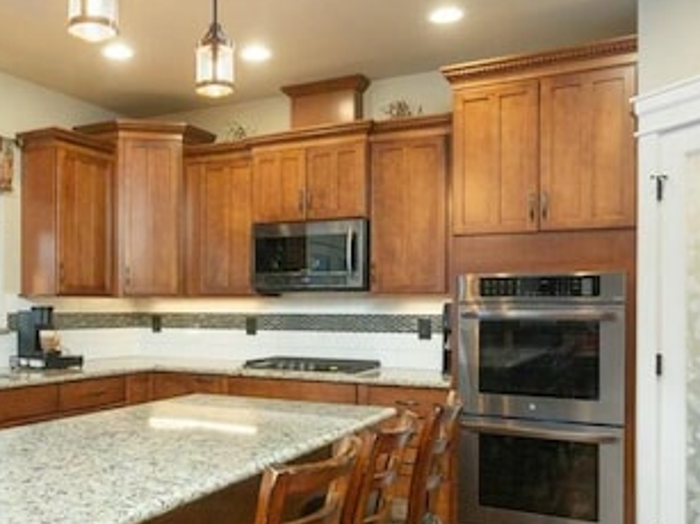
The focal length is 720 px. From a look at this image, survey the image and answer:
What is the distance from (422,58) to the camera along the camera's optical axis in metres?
4.61

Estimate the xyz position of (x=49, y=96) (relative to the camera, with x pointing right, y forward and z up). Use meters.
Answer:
(-2.08, 4.75, 1.15)

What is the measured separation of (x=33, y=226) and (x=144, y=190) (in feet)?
2.71

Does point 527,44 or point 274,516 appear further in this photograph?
point 527,44

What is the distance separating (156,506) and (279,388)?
117 inches

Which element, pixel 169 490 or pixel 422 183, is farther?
pixel 422 183

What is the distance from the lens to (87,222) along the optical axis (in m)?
4.60

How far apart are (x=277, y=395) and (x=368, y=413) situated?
179 centimetres

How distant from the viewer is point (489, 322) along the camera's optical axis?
3.98 metres

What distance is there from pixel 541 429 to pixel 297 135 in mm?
2288

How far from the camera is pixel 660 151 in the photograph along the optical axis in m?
3.57

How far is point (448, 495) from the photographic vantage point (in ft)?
13.2

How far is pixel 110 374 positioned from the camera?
422 cm

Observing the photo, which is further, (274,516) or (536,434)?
(536,434)

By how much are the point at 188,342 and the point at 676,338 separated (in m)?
3.23

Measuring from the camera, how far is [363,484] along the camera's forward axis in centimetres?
162

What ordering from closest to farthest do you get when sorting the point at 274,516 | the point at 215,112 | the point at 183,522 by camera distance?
the point at 274,516, the point at 183,522, the point at 215,112

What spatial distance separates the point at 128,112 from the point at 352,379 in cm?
290

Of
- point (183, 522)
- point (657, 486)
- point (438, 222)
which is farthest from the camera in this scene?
point (438, 222)

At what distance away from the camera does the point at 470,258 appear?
4.10 meters

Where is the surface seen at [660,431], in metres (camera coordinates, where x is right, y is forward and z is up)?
(1.34, 3.50, -0.77)

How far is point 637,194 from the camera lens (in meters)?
3.73

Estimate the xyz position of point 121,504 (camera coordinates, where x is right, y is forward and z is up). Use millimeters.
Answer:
(-428, 1277, -458)
